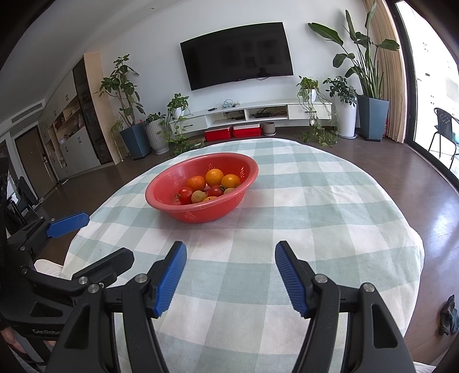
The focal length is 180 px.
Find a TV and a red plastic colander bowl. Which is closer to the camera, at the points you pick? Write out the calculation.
TV: pixel (251, 51), depth ≈ 156.1 cm
Red plastic colander bowl: pixel (160, 193), depth ≈ 30.3 cm
Depths: 30.3 < 156.1
Closer: red plastic colander bowl
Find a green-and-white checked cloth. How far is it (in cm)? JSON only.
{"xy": [231, 318], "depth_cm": 14.9}
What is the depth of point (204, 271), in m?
0.203
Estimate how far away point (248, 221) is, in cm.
26.0
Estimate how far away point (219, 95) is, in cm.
203.2
